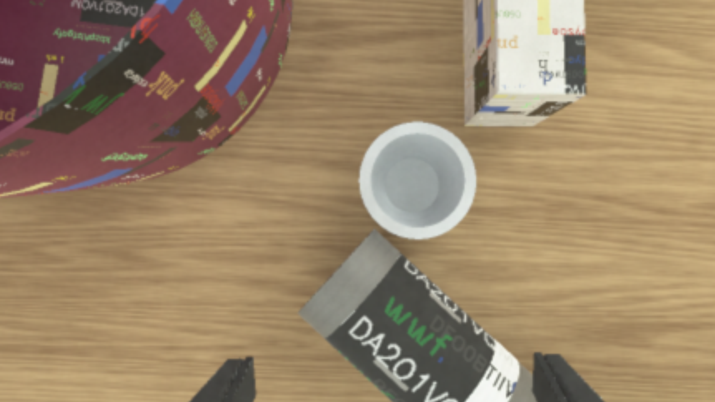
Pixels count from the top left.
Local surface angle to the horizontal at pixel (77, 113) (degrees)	87
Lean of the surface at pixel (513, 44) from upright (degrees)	90
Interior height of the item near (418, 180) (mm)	31
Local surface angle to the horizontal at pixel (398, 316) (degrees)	14
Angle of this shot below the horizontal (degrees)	87
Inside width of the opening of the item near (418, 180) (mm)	38
